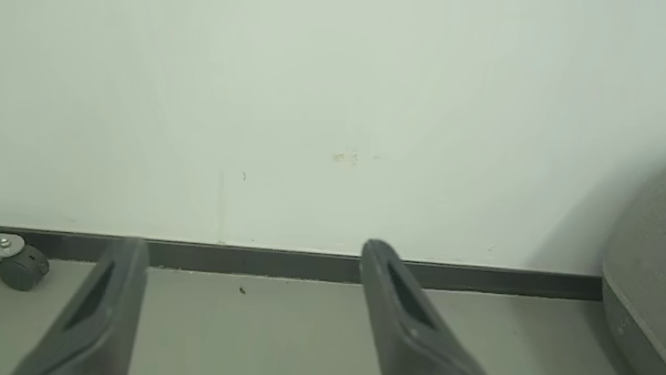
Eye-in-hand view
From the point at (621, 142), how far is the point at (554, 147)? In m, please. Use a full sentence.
The direct distance between the point at (621, 142) and the point at (554, 147) works out to 0.081 m.
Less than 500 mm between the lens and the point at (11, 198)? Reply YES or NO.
NO
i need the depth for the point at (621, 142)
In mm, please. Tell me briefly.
The depth of the point at (621, 142) is 720 mm.
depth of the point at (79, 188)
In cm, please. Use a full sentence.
The distance between the lens and the point at (79, 188) is 66.8 cm.
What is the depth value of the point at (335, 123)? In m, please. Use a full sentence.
The point at (335, 123) has a depth from the camera of 0.664 m.
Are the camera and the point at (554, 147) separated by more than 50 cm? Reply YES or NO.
YES
